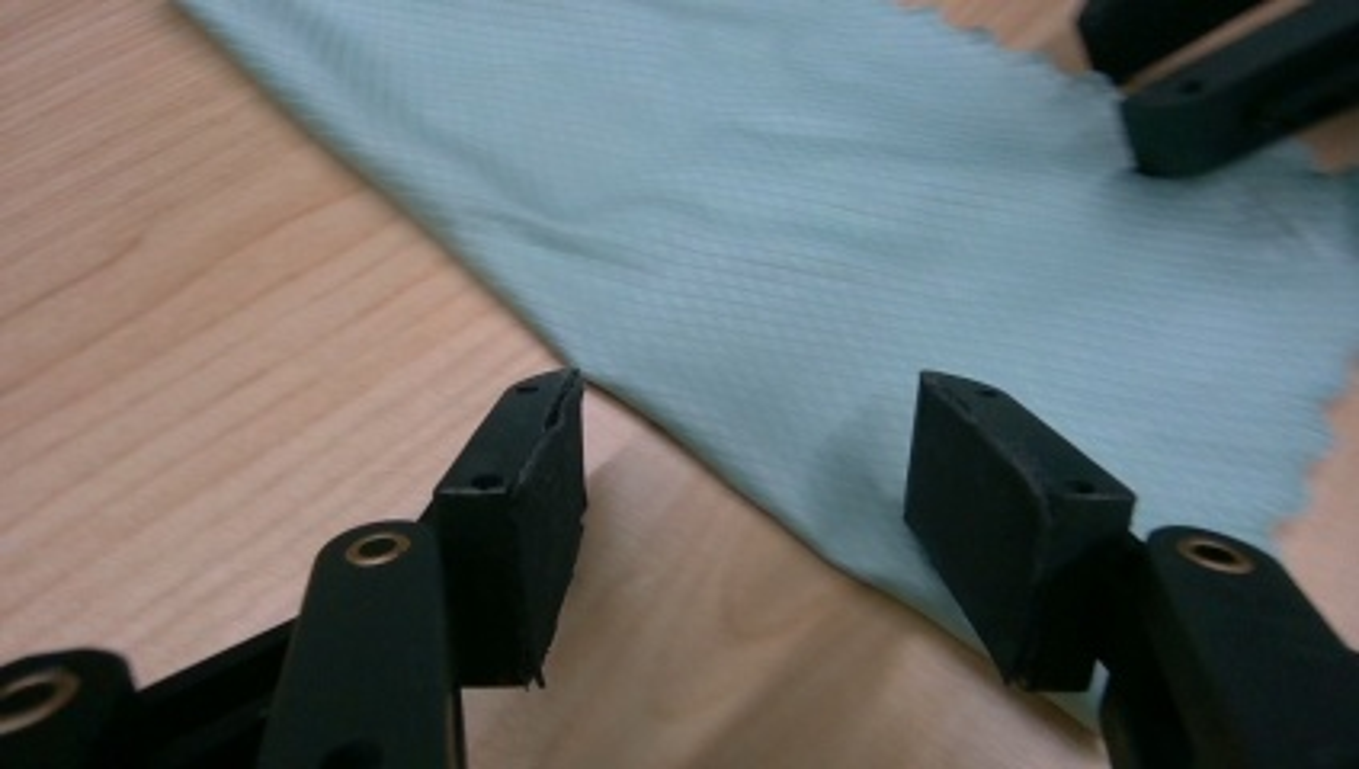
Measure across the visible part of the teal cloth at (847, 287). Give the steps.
Actual size ≈ 22.6 cm
Edge pixels: (245, 66), (1313, 459)
Apparent size = √((1313 - 245)² + (459 - 66)²) = 1138 px
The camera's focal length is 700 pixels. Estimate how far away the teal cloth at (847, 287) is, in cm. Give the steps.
Distance = focal length · actual size / apparent size = 700 · 22.6 / 1138 = 13.9 cm
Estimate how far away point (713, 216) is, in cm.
13.8
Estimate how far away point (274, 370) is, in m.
0.120
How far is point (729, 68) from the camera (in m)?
0.160
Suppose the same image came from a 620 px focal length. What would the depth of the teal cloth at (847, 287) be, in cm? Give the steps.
Distance = focal length · actual size / apparent size = 620 · 22.6 / 1138 = 12.3 cm
